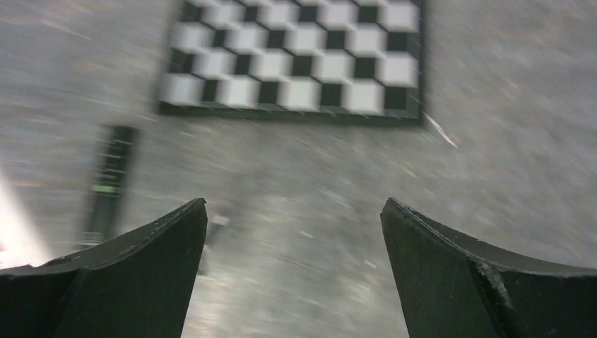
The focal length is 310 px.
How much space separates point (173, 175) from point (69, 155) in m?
0.147

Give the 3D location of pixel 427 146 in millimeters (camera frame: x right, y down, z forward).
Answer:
(144, -26, 334)

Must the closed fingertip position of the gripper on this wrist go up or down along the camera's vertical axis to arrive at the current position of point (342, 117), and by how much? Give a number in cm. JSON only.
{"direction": "up", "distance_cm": 7.4}

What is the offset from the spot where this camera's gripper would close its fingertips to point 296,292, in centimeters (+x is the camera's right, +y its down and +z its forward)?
(0.1, 11.0, 16.5)

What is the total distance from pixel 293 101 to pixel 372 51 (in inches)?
4.18

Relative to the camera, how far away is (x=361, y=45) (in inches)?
13.72

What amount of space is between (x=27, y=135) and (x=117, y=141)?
5.66 inches

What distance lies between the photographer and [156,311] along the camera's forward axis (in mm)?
95

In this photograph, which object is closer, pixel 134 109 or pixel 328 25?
pixel 328 25

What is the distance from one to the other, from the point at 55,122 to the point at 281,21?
1.059 ft

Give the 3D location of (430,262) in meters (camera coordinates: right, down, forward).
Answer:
(0.042, 0.029, 0.095)

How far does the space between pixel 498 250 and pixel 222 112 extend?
0.314 meters

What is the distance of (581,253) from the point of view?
29.3 cm

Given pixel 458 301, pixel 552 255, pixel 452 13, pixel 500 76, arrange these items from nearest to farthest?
pixel 458 301 → pixel 552 255 → pixel 500 76 → pixel 452 13

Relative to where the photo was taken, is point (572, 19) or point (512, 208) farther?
point (572, 19)

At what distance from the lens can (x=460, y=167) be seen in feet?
1.064

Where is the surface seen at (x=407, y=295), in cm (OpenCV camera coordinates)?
(4.2, 4.7, 11.5)

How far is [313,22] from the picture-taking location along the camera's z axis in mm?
363

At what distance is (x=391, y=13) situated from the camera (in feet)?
1.161

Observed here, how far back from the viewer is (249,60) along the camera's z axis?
1.184 feet

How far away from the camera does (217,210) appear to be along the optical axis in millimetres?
344

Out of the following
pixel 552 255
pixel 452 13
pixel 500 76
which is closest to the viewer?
pixel 552 255

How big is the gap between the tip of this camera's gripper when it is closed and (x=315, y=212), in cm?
18.5

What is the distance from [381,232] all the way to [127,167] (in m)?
0.307

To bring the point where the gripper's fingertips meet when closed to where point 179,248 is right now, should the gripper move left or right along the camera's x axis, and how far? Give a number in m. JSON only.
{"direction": "left", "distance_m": 0.042}

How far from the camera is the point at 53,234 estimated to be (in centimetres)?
36.0

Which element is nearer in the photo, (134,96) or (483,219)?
(483,219)
